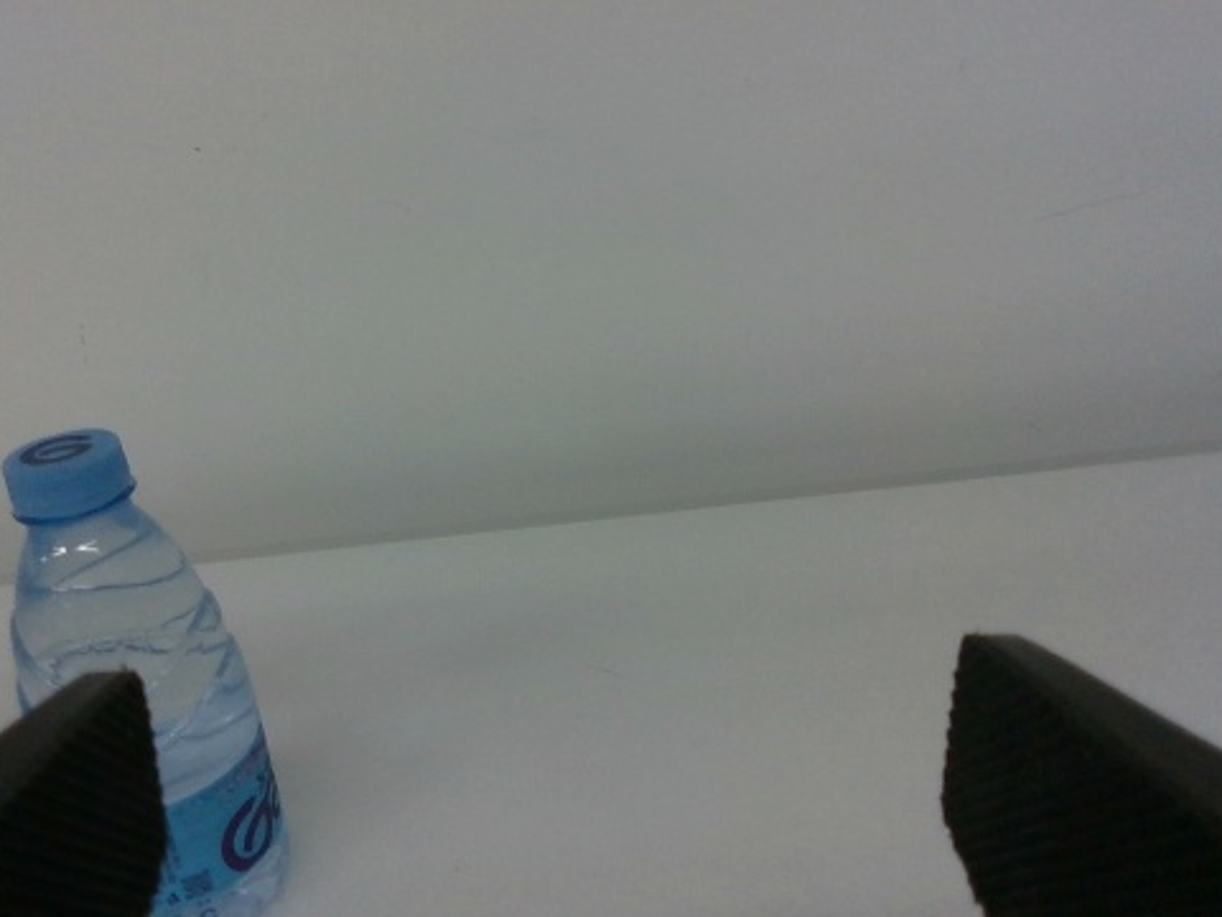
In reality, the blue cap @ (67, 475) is 3.3 centimeters wide.
